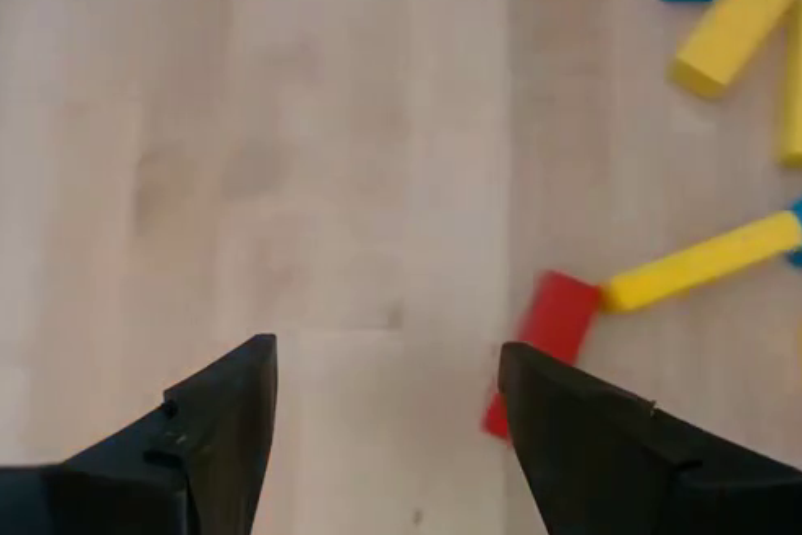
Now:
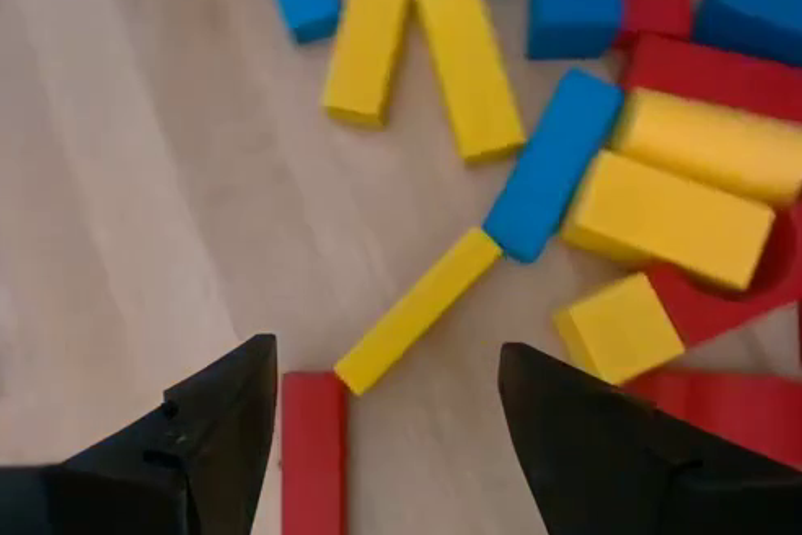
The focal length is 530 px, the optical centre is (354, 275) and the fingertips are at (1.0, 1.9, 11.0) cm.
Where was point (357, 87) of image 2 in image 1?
[715, 54]
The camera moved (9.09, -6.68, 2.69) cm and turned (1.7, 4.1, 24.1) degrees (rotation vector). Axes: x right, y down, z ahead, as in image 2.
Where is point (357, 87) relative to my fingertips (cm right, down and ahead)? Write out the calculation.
Same point in image 1: (715, 54)
Lens distortion: small
Without the rotation = (715, 54) rotated by (-1.7, -4.1, -24.1) degrees = (548, -34)
Disparity in x = 548 - 357 = 191 px
Pixels from centre = 548 - 354 = 194 px
Depth = (focal length · move right - pixels from centre · move ahead) / disparity = (530 · 9.09 - 194 · 2.69) / 191 = (4817.7 - 521.86) / 191 = 4295.84 / 191 = 22.5 cm
Right of the camera = (x - centre x) · depth / focal length = (357 - 354) · 22.5 / 530 = 0.1 cm
Down from the camera = (y - centre y) · depth / focal length = (87 - 275) · 22.5 / 530 = -8.0 cm
Offset = (right, down, depth) - fingertips = (0.1, -8.0, 22.5) - (1.0, 1.9, 11.0) = (-0.9, -9.9, 11.5) cm
Is that point where the fingertips would close? no
